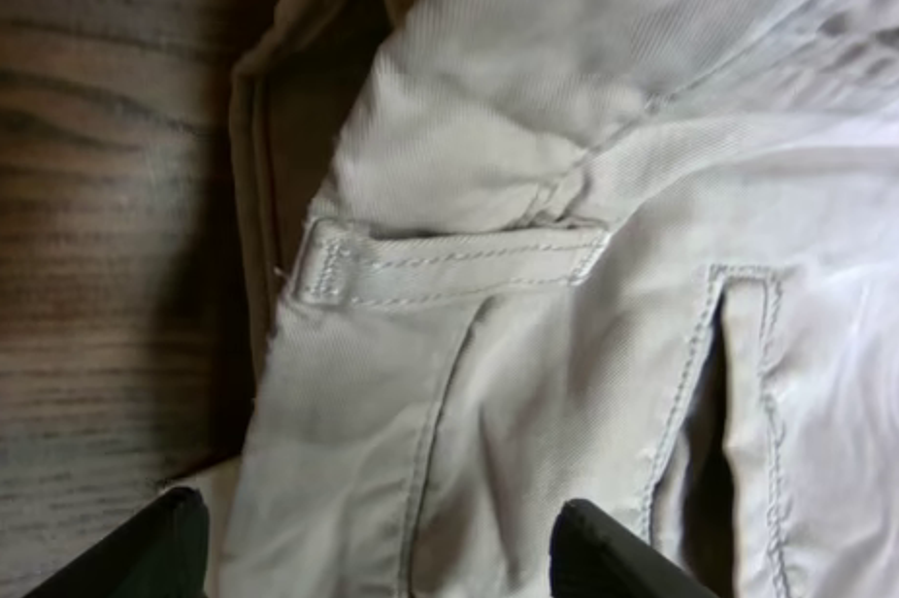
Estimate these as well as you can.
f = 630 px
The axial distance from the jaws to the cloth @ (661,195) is 6.7 cm.
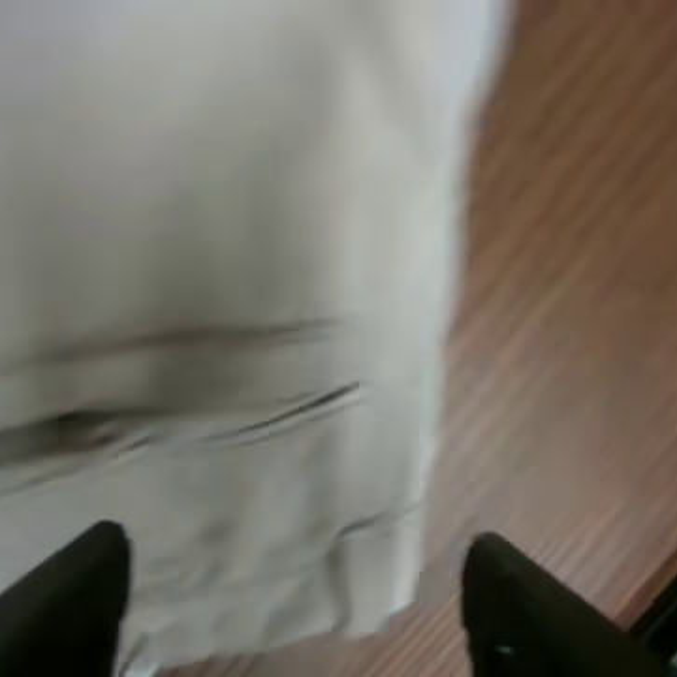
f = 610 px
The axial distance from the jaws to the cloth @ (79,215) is 9.1 cm.
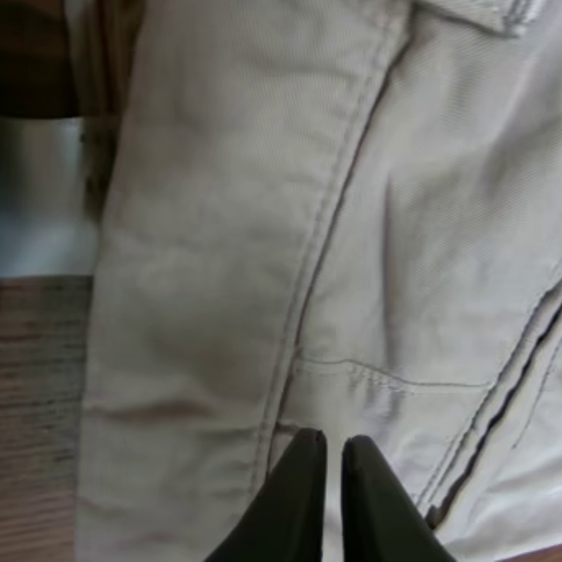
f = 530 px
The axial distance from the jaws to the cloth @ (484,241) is 2.5 cm.
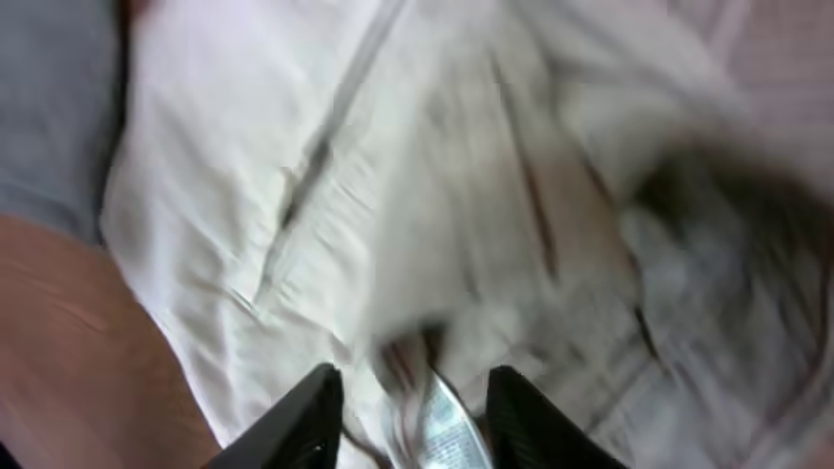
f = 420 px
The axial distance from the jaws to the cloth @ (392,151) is 11.8 cm.
